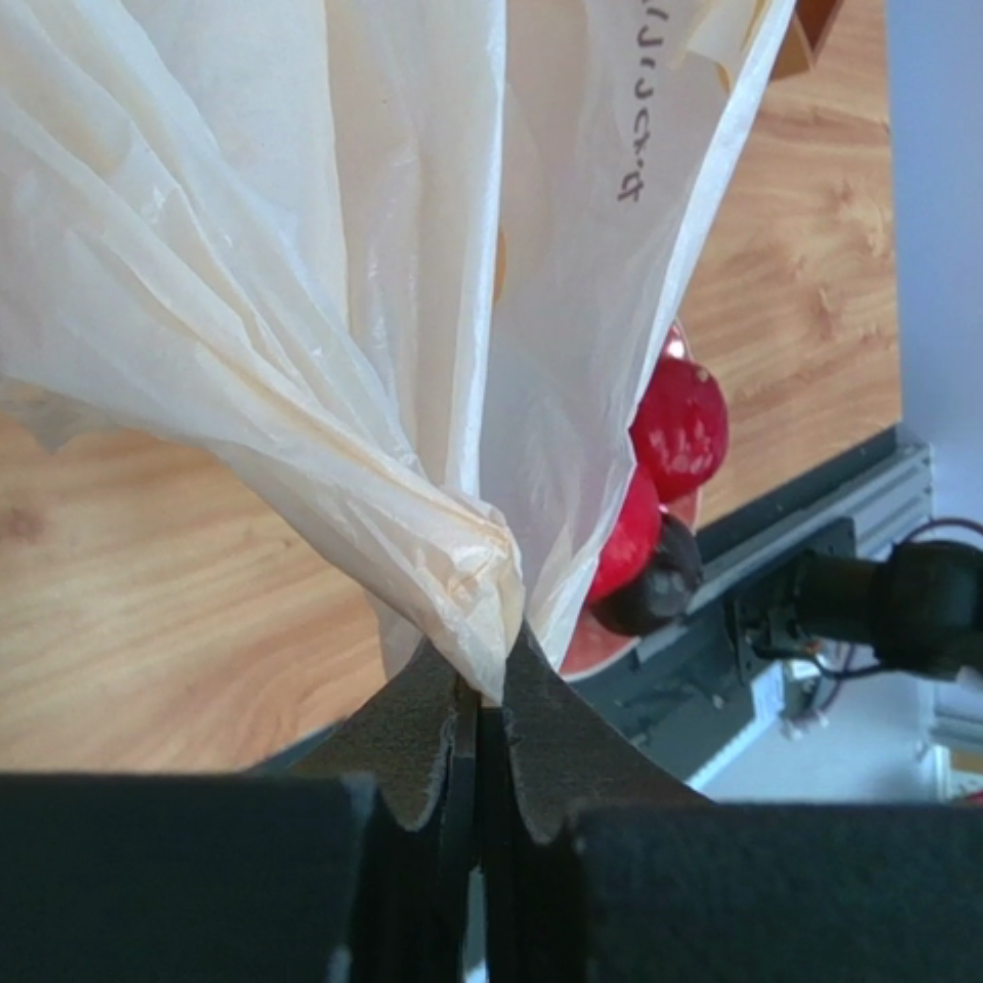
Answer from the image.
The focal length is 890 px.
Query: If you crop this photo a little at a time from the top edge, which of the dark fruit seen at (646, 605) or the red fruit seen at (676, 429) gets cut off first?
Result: The red fruit.
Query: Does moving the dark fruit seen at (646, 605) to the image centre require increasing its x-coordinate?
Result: No.
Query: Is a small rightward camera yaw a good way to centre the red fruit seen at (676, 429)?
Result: Yes.
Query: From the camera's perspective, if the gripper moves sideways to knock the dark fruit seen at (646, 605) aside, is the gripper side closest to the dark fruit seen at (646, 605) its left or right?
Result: Right.
